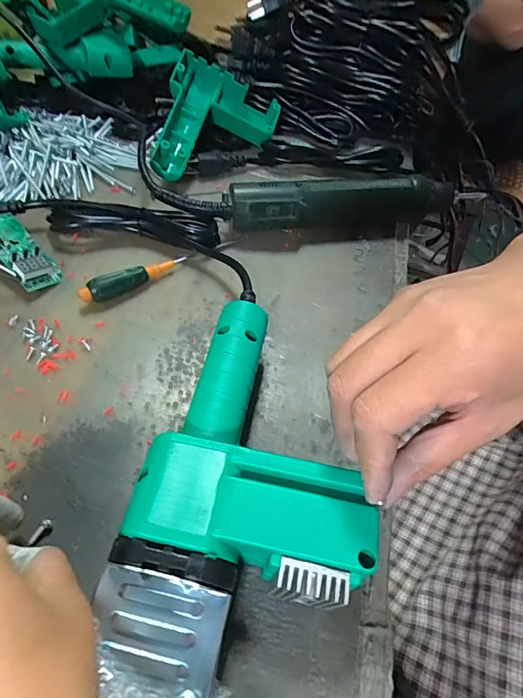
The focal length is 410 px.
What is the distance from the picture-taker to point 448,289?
6.62 inches

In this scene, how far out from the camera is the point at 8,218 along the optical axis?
1.137 feet

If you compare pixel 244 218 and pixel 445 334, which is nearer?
pixel 445 334

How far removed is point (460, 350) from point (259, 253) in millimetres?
252

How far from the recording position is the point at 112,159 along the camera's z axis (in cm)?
44.4

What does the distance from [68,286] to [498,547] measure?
1.232ft

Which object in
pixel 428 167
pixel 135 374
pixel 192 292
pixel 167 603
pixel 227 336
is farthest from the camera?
pixel 428 167

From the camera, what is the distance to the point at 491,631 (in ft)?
0.832

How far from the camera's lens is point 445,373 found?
0.149 meters

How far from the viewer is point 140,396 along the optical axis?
273 mm

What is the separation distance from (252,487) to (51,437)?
5.52 inches

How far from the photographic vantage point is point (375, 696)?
18.8 centimetres

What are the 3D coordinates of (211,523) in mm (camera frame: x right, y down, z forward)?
(-22, 76, 181)

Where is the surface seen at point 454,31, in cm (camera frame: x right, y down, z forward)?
(22.1, -36.4, 47.4)

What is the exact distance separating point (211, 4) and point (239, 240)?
40.6 centimetres

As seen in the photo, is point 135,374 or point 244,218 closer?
point 135,374

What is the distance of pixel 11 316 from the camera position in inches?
12.17

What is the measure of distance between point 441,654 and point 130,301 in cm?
33.6

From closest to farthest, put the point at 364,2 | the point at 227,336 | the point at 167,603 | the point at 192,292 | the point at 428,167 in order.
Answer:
the point at 167,603, the point at 227,336, the point at 192,292, the point at 364,2, the point at 428,167

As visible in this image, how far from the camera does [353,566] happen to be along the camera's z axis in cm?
17.4

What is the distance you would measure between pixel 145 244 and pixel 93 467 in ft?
0.671

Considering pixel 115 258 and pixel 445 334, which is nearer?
pixel 445 334

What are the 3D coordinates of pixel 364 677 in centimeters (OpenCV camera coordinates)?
(4.7, 15.2, 19.1)
